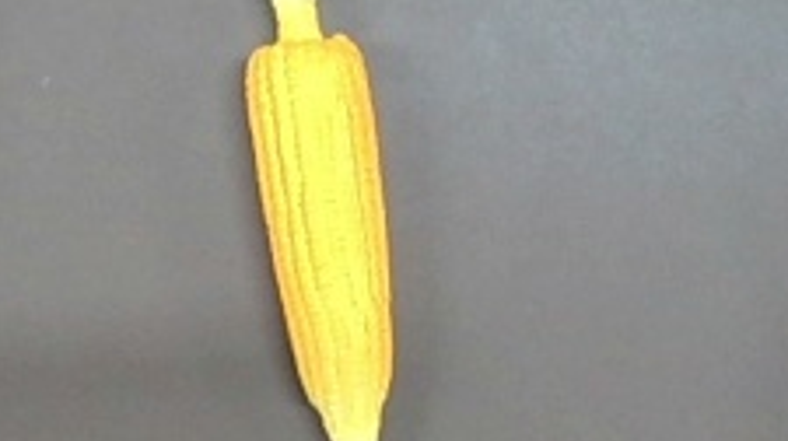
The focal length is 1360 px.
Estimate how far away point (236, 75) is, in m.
0.573
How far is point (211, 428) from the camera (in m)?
0.602
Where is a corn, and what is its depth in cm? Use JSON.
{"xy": [313, 117], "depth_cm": 53.0}
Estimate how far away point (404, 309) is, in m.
0.589
